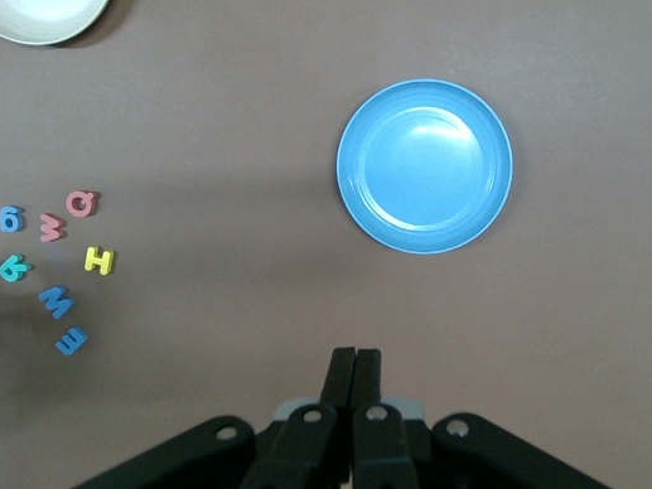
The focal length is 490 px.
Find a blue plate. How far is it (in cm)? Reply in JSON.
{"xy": [424, 168], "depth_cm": 56.6}
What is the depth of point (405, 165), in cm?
56.7
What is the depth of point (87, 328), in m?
0.63
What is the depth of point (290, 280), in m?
0.60
